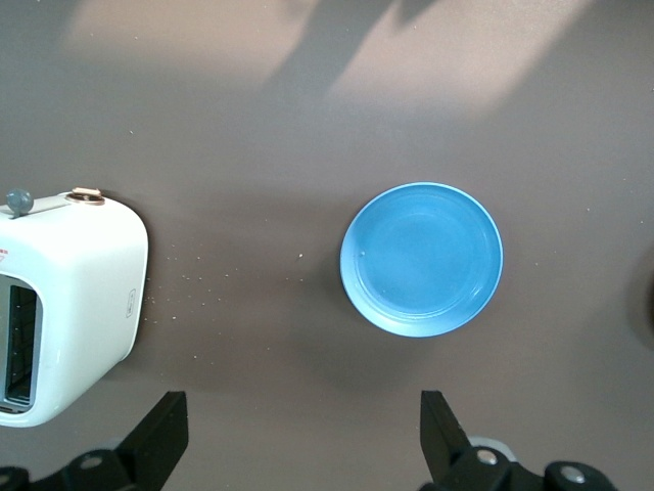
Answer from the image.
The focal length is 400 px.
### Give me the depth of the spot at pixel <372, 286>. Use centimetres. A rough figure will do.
About 52 cm

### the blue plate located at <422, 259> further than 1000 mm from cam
No

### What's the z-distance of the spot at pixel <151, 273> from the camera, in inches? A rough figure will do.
About 21 in

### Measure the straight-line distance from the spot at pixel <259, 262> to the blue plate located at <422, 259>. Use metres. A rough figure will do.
About 0.21 m

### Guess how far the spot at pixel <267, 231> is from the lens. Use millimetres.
About 511 mm

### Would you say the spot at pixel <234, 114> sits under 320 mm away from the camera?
No

